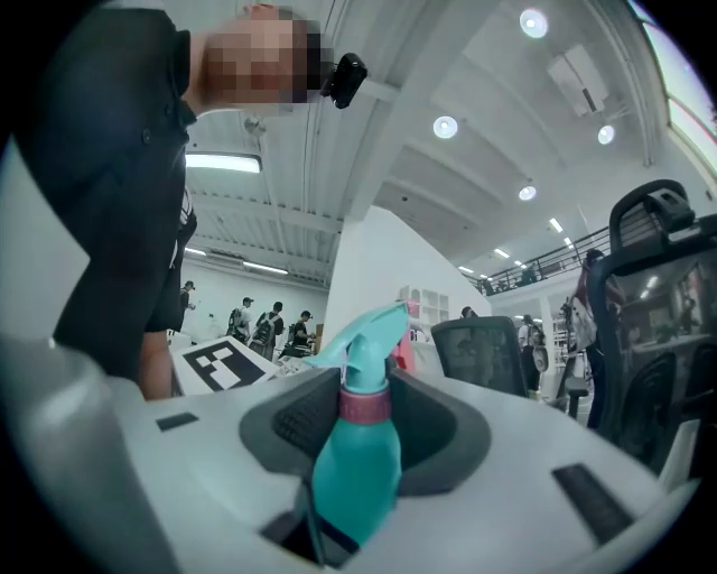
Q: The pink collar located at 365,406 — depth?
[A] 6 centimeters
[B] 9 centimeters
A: B
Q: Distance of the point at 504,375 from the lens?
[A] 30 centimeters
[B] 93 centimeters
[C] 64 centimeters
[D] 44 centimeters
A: D
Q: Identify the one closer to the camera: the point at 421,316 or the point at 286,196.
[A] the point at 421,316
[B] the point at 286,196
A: B
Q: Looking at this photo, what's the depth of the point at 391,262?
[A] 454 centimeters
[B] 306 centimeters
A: B
